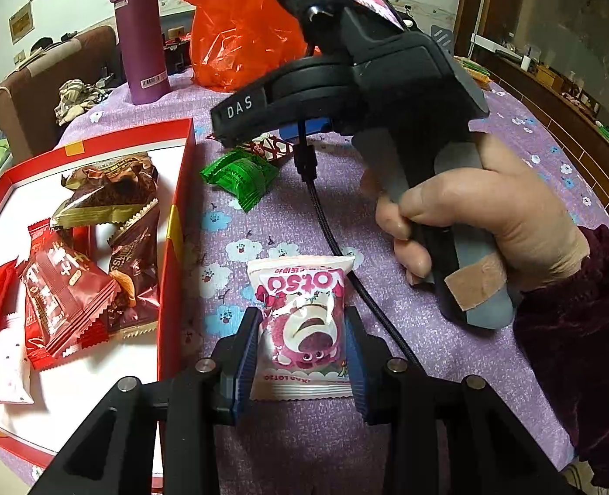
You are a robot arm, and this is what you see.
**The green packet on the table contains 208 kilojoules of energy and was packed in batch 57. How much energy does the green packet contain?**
The green packet contains 208 kilojoules of energy.

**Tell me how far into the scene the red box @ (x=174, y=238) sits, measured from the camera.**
0.133 metres

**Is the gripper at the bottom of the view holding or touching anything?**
Yes, it has a pink snack packet with a cartoon bear on it between its jaws.

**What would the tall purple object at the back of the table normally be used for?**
Holding drinks

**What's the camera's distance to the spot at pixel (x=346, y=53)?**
0.084 metres

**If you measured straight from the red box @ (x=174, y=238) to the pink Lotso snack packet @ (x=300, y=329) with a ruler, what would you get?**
0.083 metres

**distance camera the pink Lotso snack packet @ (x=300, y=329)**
0.106 metres

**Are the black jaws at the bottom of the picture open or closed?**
Partly open

